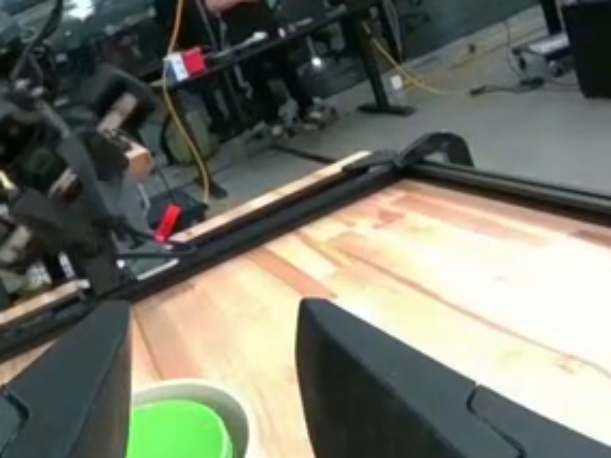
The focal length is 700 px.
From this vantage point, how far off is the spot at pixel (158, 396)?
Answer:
Approximately 0.386 meters
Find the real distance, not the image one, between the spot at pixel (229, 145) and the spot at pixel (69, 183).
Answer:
Approximately 3.866 meters
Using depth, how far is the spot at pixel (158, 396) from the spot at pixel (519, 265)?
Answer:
Approximately 0.308 meters
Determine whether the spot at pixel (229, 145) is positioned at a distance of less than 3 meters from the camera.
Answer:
No
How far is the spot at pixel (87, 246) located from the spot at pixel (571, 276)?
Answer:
Approximately 0.356 meters
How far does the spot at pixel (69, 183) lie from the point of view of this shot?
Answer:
Approximately 0.533 meters
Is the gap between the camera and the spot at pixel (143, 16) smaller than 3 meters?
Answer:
No
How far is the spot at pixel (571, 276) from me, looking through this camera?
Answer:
Approximately 0.532 meters
